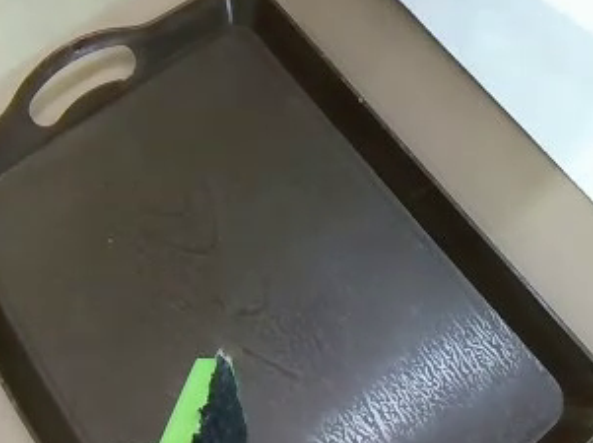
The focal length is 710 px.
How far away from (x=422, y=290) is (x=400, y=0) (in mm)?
222

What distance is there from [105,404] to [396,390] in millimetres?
175

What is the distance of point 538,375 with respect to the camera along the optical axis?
0.408 metres

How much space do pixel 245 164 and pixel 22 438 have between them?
229mm

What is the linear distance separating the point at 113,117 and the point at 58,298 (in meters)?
0.129

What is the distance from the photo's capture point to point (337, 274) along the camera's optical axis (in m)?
0.435

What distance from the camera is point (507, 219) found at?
0.447 meters

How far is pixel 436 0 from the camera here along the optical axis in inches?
20.00

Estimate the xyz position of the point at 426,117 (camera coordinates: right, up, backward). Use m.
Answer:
(0.088, 0.071, -0.475)

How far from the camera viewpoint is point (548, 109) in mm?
474

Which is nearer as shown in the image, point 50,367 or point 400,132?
point 50,367

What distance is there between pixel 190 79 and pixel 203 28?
4.0 cm

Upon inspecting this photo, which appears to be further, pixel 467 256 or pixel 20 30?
pixel 20 30

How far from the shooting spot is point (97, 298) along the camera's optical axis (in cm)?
43.5

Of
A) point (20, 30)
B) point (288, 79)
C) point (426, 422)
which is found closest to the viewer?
point (426, 422)

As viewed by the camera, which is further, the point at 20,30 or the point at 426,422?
the point at 20,30

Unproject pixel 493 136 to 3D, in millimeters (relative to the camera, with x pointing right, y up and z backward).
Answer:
(133, 57, -467)

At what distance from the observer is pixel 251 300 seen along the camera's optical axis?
432mm

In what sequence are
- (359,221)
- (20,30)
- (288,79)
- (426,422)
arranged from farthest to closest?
1. (20,30)
2. (288,79)
3. (359,221)
4. (426,422)

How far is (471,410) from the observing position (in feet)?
1.321

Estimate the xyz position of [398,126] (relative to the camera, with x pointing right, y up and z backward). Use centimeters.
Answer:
(6.9, 6.4, -47.3)

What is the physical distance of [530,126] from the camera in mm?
469

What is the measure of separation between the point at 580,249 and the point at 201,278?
9.56 inches
